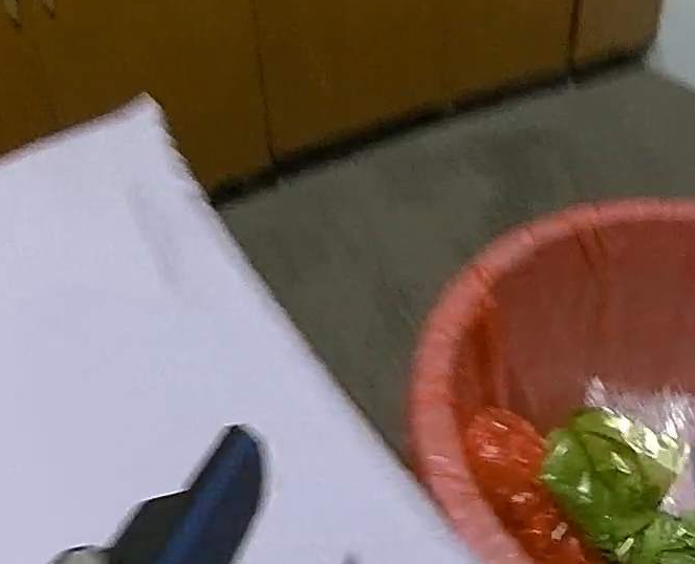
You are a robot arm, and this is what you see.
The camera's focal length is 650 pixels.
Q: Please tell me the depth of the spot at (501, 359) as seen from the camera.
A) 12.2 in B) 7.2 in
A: A
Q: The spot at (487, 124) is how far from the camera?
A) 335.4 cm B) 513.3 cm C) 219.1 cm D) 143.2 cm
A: D
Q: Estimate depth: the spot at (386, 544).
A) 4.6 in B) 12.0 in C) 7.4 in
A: C
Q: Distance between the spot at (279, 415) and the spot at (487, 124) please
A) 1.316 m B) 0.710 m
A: A
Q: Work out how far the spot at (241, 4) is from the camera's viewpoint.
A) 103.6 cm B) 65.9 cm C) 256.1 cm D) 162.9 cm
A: A
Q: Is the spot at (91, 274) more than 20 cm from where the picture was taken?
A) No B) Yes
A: B
